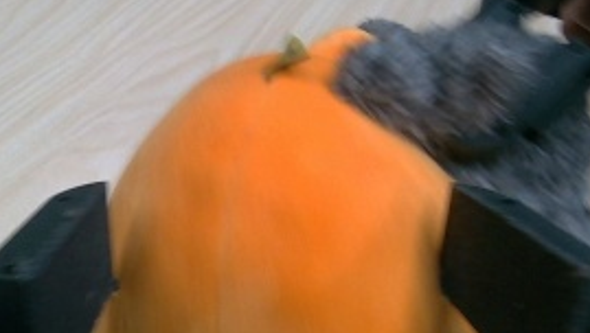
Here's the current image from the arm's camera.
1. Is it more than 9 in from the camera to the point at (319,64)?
nope
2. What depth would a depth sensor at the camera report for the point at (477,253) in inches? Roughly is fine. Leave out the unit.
3
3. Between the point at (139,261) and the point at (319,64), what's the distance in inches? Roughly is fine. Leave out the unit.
3
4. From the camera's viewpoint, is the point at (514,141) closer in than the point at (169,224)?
nope
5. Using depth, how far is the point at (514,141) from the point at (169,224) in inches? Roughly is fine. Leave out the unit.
4
